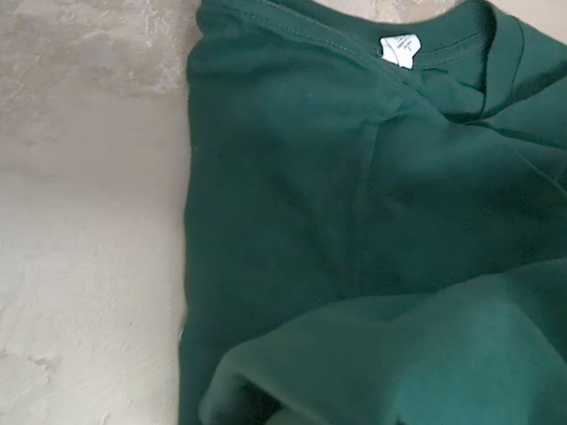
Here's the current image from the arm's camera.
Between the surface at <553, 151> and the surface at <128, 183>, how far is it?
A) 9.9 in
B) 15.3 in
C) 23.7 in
A)
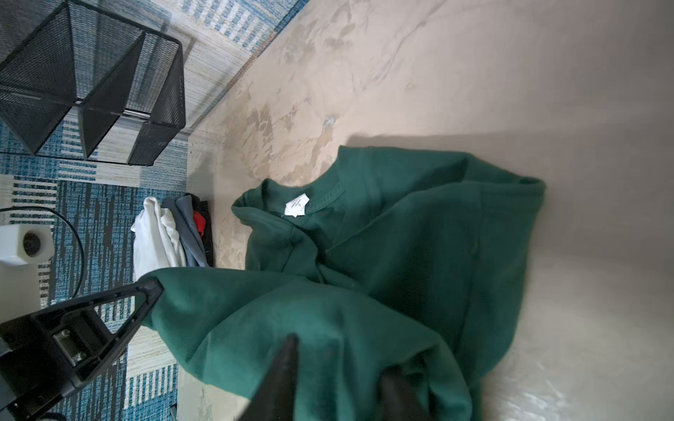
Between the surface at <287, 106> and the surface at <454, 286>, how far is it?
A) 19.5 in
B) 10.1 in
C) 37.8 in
B)
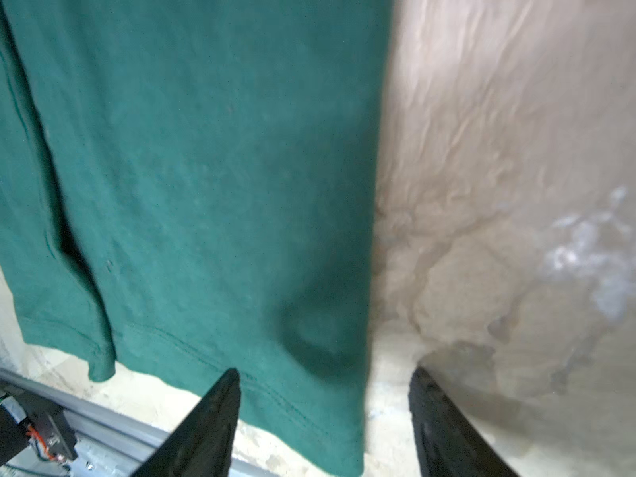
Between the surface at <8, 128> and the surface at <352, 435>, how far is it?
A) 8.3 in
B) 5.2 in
A)
